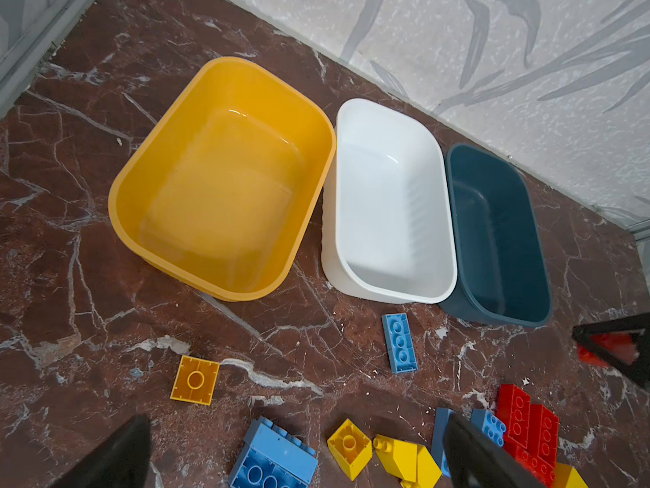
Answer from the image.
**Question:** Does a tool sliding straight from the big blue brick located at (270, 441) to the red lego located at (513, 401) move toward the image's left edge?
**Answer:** no

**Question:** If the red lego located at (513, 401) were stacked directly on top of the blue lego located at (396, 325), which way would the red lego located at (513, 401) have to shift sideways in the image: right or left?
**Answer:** left

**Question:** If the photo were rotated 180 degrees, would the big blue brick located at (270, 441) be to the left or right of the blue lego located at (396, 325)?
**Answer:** right

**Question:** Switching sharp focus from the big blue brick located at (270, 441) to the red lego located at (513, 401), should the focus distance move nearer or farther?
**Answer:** farther

